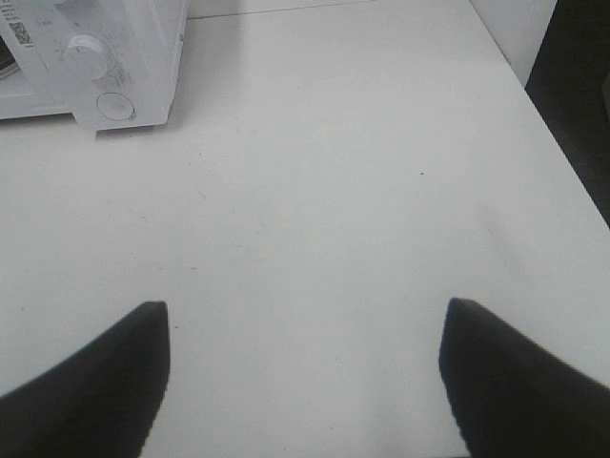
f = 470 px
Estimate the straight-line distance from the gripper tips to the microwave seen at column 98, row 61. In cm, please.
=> roughly 39.9 cm
